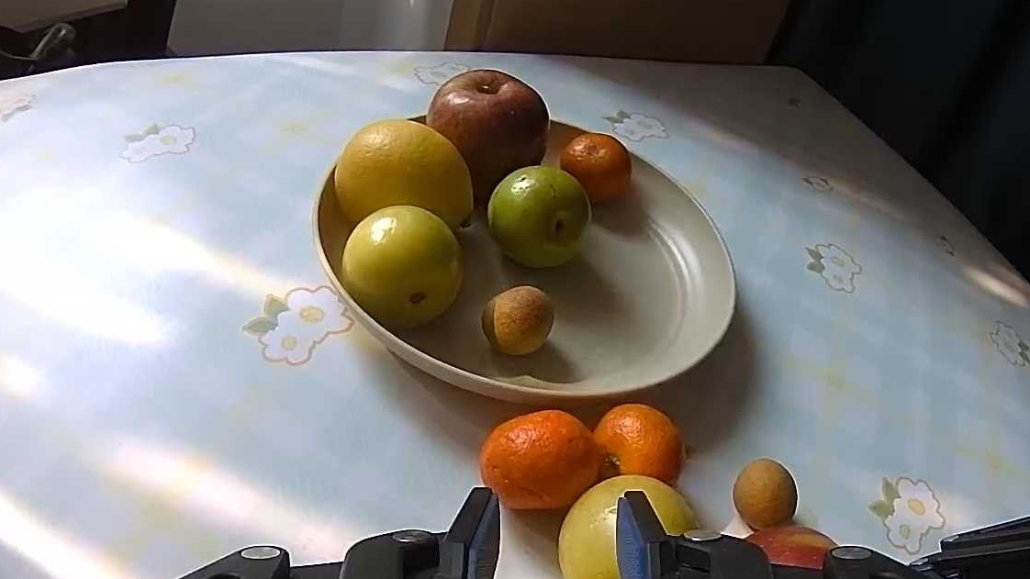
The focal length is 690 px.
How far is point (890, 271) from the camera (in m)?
0.429
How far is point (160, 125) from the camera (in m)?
0.336
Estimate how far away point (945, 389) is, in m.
0.360
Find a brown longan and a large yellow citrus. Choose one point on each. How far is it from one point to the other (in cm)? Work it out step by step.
Brown longan: pixel (517, 319), depth ~ 26.6 cm
Large yellow citrus: pixel (402, 172), depth ~ 27.4 cm
Offset in the image plane ~ 7.9 cm
Depth offset = 27.4 - 26.6 = 0.8 cm
Total distance = sqrt(offset in the image plane**2 + depth offset**2) = sqrt(7.9**2 + 0.8**2) = 7.9 cm
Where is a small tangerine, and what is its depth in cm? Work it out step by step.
Location: (597, 165)
Edge pixels: (574, 136), (624, 192)
Size in the image = sqrt((624 - 574)**2 + (192 - 136)**2) = 75 px
True size ~ 4.1 cm
Depth = focal length * true size / size in the image = 690 * 4.1 / 75 = 37.7 cm
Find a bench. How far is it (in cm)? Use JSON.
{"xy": [62, 292], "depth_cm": 24.2}
